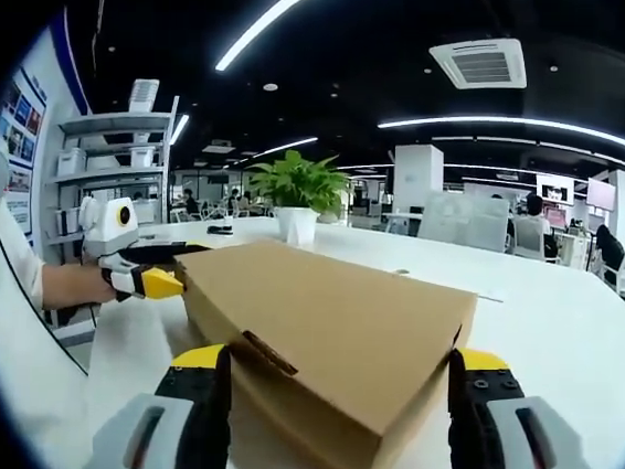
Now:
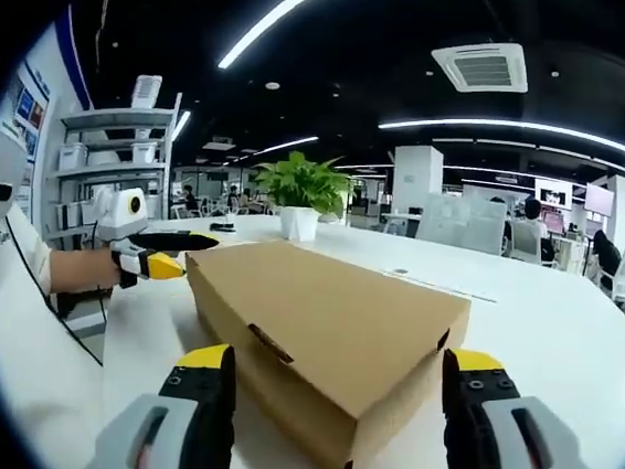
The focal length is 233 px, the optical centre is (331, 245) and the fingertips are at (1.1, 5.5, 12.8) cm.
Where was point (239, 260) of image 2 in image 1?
[234, 262]
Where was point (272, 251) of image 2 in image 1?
[269, 252]
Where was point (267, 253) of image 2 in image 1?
[264, 254]
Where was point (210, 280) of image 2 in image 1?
[200, 285]
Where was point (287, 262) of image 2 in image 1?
[285, 263]
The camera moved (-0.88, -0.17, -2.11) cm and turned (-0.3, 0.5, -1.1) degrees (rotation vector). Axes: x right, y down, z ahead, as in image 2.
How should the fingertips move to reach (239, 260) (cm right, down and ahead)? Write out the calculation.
In image 1: (234, 262)
Lens distortion: too large to triangulate
Depth by eye ≈ 21.8 cm
Right of the camera ≈ -9.2 cm
Down from the camera ≈ 1.5 cm
From the fingertips = (right, down, depth) − fingertips = (-9.2, 1.5, 21.8) − (1.1, 5.5, 12.8) = (-10.3, -4.0, 9.0) cm
Would the fingertips close on that exact spot? no
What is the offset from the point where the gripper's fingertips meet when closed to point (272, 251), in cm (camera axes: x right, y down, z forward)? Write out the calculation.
In image 1: (269, 252)
Lens distortion: too large to triangulate
Depth by eye ≈ 25.3 cm
Right of the camera ≈ -6.6 cm
Down from the camera ≈ 0.6 cm
From the fingertips = (right, down, depth) − fingertips = (-6.6, 0.6, 25.3) − (1.1, 5.5, 12.8) = (-7.7, -4.9, 12.5) cm
Would the fingertips close on that exact spot? no
